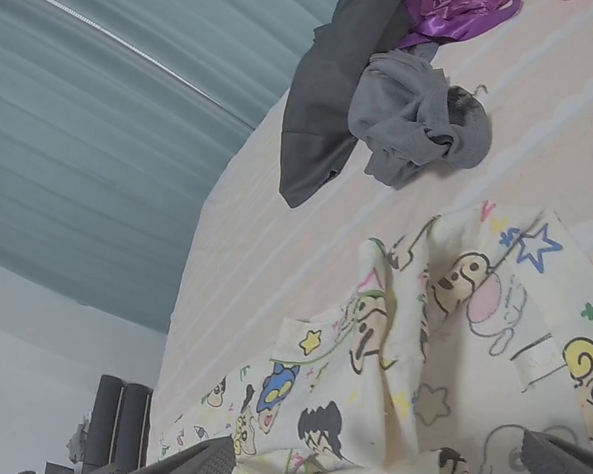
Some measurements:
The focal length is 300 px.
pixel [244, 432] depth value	216 mm.
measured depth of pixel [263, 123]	1162 mm.
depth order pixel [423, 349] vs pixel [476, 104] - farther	Pixel [476, 104].
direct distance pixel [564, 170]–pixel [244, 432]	287 mm.
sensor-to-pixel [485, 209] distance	141 mm.
